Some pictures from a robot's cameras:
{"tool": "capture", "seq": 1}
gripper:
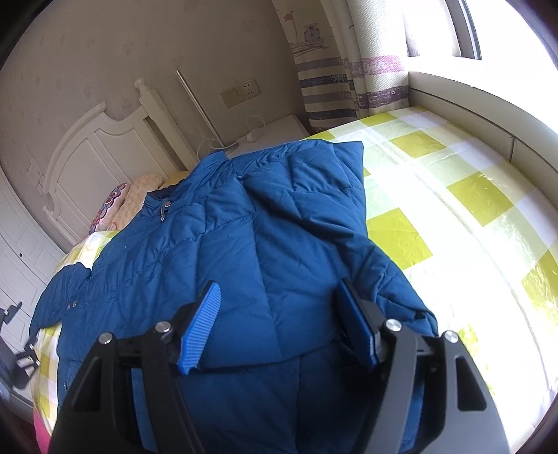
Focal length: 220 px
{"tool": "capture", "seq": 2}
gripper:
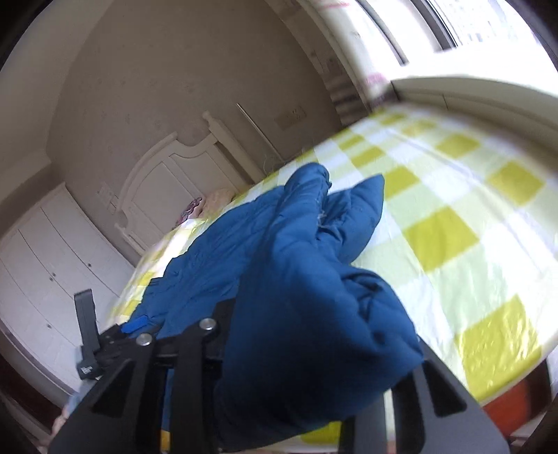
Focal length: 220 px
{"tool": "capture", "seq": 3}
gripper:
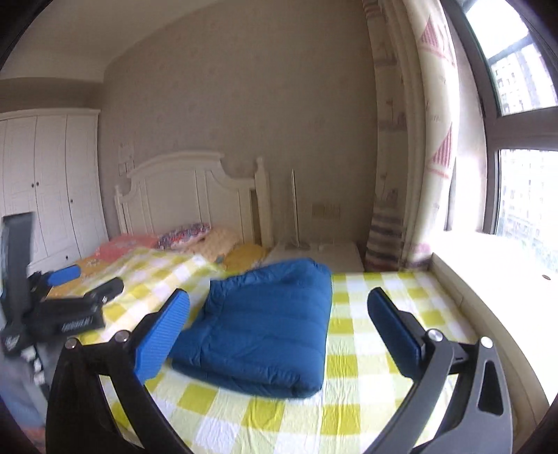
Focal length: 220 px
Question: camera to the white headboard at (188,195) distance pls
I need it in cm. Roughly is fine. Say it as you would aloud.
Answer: One hundred forty-six centimetres

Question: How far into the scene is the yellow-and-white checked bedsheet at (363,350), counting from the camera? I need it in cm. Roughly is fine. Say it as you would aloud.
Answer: Thirty-four centimetres

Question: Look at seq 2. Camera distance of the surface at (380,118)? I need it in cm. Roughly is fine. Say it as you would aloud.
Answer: Forty-three centimetres

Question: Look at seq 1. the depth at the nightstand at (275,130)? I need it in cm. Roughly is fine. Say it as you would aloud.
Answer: Eighty-three centimetres

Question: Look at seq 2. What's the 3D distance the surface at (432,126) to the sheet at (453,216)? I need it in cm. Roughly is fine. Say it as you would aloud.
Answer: Twenty-three centimetres

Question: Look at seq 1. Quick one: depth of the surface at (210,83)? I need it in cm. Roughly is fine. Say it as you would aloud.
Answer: Seventy-nine centimetres

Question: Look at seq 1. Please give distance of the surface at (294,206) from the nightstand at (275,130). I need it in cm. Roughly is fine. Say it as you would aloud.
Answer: Seventy-seven centimetres

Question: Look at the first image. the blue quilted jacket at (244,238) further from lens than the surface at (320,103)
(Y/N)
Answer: N

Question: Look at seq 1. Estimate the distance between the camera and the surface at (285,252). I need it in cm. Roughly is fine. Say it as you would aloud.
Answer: Fifteen centimetres

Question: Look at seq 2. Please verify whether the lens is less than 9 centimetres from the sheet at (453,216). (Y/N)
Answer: N

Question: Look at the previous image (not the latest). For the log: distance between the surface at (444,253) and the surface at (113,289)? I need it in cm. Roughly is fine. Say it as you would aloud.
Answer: Two hundred sixty-seven centimetres

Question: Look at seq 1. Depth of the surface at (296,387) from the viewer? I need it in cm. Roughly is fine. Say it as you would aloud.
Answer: Nine centimetres

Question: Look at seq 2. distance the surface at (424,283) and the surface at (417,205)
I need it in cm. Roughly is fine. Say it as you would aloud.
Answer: Nine centimetres

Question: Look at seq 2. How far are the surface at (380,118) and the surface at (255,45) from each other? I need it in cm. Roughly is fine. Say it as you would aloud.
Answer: Ninety-eight centimetres

